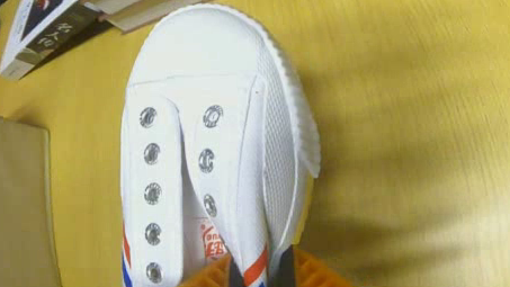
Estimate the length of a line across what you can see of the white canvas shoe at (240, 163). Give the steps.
True size ≈ 8.3 cm
Edges: (121, 167), (320, 162)
Size in pixels = √((320 - 121)² + (167 - 162)²) = 199 px
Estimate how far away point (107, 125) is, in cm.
38.6
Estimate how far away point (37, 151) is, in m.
0.394
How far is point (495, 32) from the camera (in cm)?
24.7
